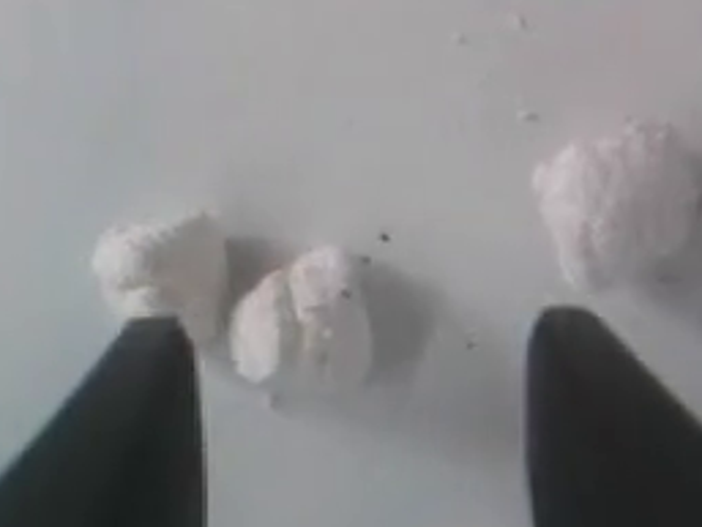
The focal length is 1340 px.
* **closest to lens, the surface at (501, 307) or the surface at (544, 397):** The surface at (544, 397).
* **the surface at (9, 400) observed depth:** 8 inches.
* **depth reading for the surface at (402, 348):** 7 inches.
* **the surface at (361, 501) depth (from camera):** 7 inches.
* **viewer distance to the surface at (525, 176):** 7 inches.
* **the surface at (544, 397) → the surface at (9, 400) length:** 4 inches.
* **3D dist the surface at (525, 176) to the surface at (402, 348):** 1 inch.
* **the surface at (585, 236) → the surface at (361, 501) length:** 2 inches.
